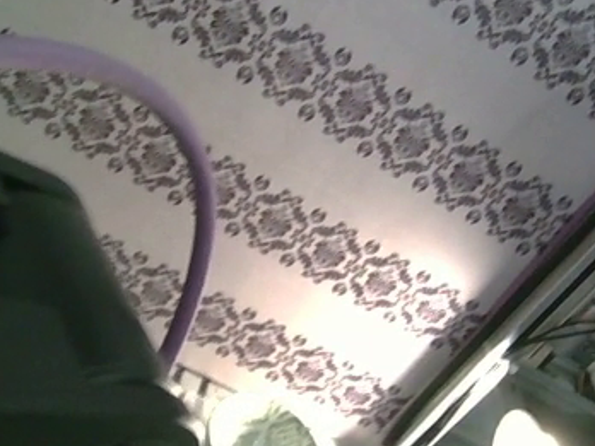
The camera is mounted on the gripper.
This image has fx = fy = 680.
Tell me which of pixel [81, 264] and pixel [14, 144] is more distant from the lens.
pixel [14, 144]
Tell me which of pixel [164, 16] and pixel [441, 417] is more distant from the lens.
pixel [441, 417]
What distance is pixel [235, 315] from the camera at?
678 mm
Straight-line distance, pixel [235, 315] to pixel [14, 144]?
256 mm
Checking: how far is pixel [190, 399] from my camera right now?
682 mm
